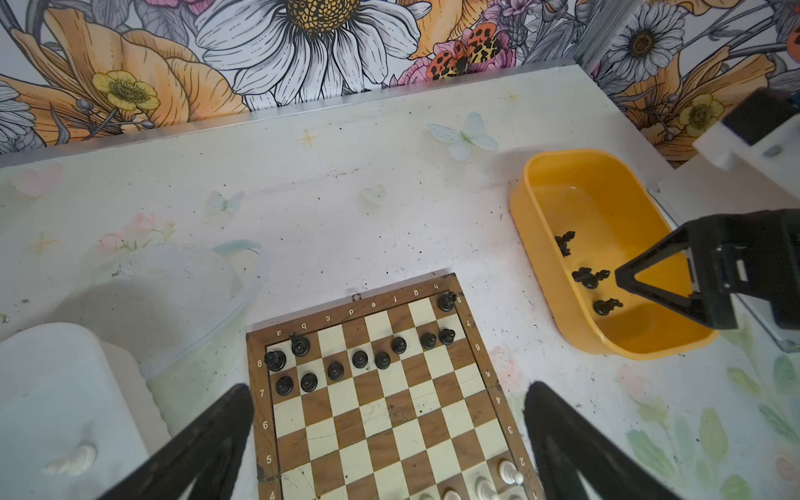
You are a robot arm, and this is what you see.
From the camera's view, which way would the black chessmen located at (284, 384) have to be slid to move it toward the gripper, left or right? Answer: Right
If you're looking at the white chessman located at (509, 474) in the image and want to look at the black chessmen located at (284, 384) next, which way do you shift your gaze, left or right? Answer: Left
